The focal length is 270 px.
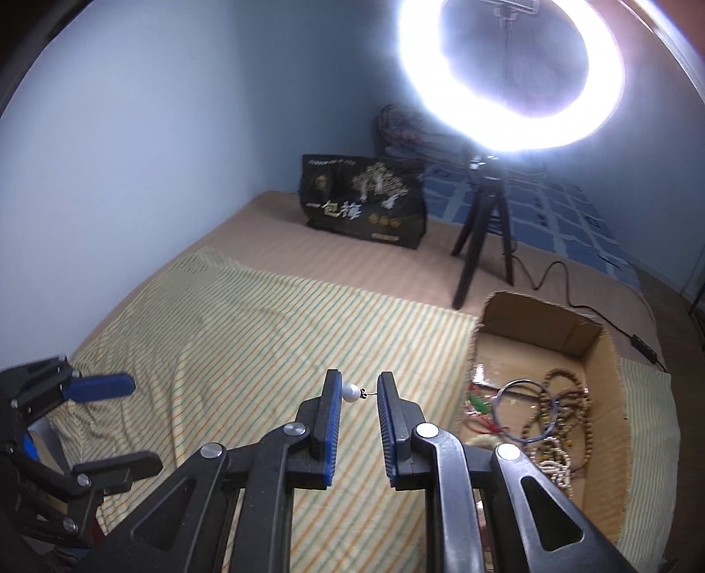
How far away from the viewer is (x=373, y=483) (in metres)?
0.195

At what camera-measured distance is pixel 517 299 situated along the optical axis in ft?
0.860

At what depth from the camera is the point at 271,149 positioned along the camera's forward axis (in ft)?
2.048

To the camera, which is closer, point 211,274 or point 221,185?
point 211,274

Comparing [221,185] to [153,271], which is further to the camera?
[221,185]

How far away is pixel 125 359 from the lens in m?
0.296

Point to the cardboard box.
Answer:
(591, 337)

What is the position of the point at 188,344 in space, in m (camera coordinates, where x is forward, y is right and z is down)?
(0.313, -0.224, 0.050)

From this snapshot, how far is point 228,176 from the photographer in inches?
21.68

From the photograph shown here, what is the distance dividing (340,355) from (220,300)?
0.698ft

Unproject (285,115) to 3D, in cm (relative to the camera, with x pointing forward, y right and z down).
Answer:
(60.6, -19.4, -53.9)

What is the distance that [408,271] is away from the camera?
409 mm

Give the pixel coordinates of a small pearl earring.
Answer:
(352, 392)

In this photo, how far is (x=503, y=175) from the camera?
27.6 centimetres

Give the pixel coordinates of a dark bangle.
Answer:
(521, 410)

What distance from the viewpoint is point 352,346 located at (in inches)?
12.09

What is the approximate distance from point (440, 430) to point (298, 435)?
4.4 cm

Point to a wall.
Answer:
(131, 154)

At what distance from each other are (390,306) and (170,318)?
33.3 centimetres

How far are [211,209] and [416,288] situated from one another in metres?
0.500

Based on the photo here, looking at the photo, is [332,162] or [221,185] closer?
[332,162]
